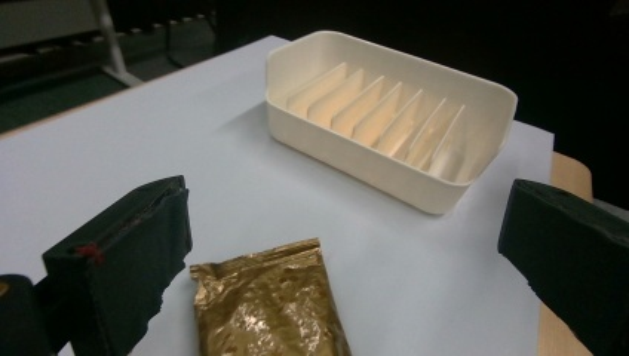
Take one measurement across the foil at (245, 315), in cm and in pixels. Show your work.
Real size ≈ 8.6 cm
Endpoints: (197, 326), (331, 296)
Apparent size = √((331 - 197)² + (326 - 296)²) = 137 px
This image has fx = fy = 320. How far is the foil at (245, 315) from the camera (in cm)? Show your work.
Depth = focal length × real size / apparent size = 320 × 8.6 / 137 = 20.1 cm
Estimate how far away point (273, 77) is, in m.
0.345
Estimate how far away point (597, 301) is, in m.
0.064
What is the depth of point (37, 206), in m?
0.268
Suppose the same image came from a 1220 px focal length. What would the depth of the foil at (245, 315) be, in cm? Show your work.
Depth = focal length × real size / apparent size = 1220 × 8.6 / 137 = 76.6 cm
